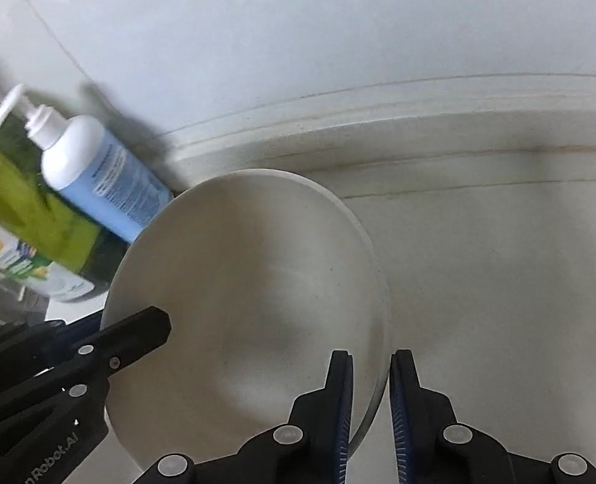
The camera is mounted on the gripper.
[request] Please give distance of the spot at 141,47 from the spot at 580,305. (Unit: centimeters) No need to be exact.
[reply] Approx. 32 cm
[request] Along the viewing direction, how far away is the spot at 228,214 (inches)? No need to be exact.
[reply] Approx. 7 in
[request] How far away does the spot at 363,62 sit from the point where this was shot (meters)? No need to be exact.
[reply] Approx. 0.22 m
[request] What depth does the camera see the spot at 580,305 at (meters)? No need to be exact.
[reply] Approx. 0.17 m
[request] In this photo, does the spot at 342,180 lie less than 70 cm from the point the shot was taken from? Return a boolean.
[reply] True
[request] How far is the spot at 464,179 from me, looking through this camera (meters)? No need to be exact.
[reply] Approx. 0.24 m
